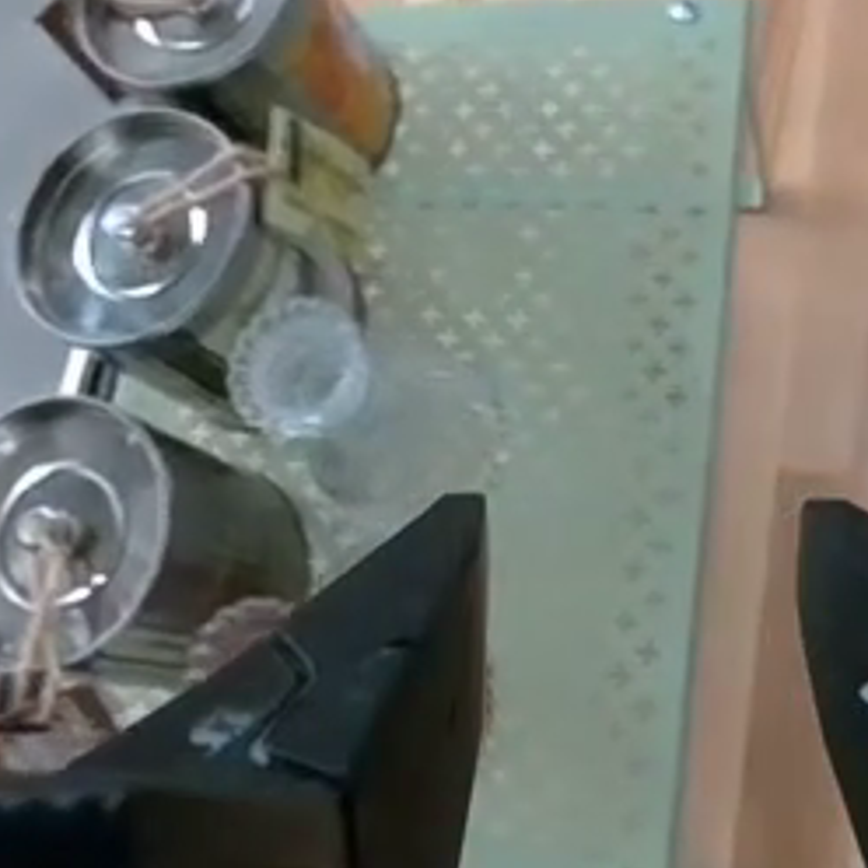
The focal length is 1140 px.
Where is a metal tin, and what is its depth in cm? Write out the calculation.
Pixel: (180, 526)
Edge pixels: (107, 665), (128, 414)
Size in pixels = √((128 - 107)² + (665 - 414)²) = 252 px
Real size ≈ 6.6 cm
Depth = focal length × real size / size in pixels = 1140 × 6.6 / 252 = 29.9 cm
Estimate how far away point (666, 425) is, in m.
0.366
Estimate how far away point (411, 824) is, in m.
0.072
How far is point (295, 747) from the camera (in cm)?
6.2
